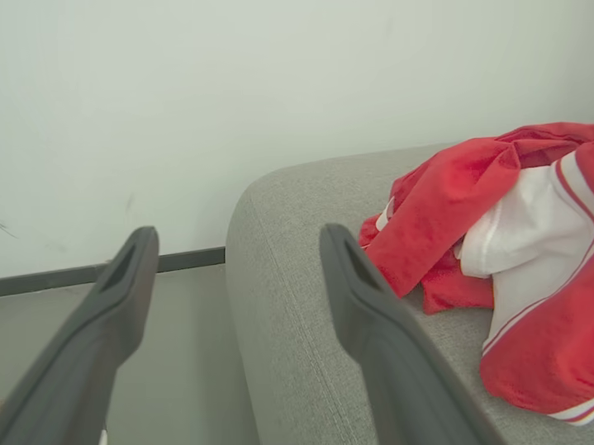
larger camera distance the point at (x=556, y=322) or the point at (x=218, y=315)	the point at (x=218, y=315)
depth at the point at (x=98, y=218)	31.8 in
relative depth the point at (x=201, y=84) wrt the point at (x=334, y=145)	-5.5 in
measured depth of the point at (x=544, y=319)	10.3 in
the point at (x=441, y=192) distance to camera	11.9 in
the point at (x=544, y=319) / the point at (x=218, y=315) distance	25.4 in
